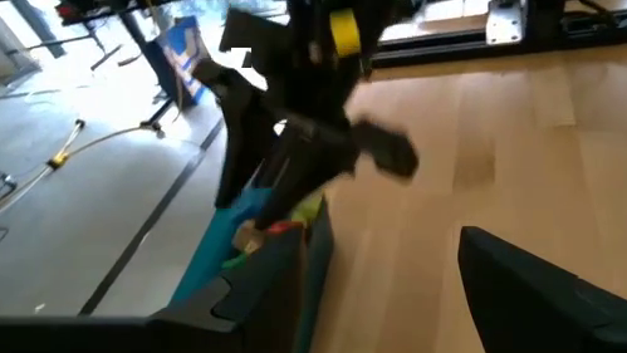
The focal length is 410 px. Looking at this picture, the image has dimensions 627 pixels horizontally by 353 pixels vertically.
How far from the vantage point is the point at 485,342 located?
0.286 ft

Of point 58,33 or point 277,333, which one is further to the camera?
point 58,33

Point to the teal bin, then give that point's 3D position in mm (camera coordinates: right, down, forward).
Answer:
(204, 256), at (-113, 84, 430)

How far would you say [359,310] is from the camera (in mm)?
390

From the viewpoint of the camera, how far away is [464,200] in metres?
0.45

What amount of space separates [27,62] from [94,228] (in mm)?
3113

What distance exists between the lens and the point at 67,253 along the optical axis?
2.13m

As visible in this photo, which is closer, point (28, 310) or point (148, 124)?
point (28, 310)

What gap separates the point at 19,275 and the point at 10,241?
1.204 feet

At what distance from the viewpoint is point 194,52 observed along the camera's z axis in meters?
3.05

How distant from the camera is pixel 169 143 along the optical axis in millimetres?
2673

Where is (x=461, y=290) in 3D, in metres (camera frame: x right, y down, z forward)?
(0.139, 0.107, 0.372)

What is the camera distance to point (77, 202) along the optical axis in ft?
8.07

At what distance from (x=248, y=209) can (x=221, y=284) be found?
0.36 m

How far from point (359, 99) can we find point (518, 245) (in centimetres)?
36.6

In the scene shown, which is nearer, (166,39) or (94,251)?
(94,251)

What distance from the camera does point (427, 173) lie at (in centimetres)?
49.7

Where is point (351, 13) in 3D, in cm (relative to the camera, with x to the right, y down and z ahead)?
(2.5, -10.8, 26.8)
